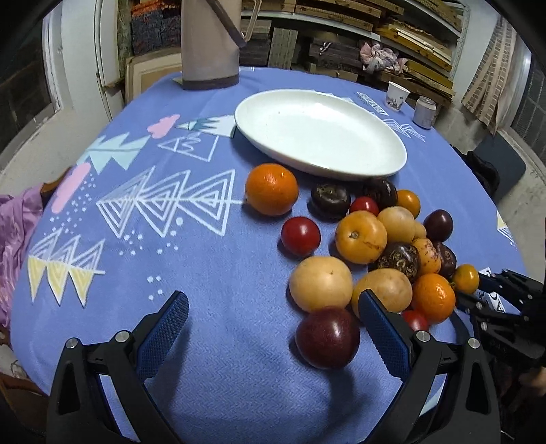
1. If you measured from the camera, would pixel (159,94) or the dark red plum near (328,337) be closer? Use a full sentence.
In the comparison between pixel (159,94) and the dark red plum near (328,337), the closer to the camera is the dark red plum near (328,337).
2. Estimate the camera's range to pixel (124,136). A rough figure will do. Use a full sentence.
The distance between the lens and pixel (124,136) is 26 centimetres.
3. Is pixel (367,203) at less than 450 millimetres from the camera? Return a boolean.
true
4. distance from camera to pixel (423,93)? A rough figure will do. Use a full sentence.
Relative to the camera, pixel (423,93) sits at a depth of 101 centimetres.
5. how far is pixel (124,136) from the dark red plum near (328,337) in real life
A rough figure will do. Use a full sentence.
The distance separating the dark red plum near (328,337) and pixel (124,136) is roughly 40 centimetres.
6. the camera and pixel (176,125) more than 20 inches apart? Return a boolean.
false
